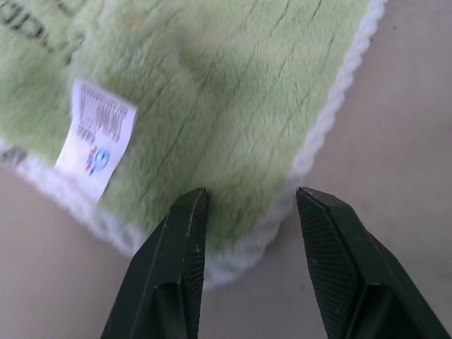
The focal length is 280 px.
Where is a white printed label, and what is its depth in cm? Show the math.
Location: (95, 138)
Endpoints: (80, 186), (107, 91)
Span in pixels = √((107 - 80)² + (186 - 91)²) = 99 px
Physical span ≈ 3.4 cm
Depth = focal length × physical span / span in pixels = 280 × 3.4 / 99 = 9.6 cm
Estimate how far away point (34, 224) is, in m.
0.096
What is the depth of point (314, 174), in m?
0.106
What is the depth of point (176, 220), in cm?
7.9
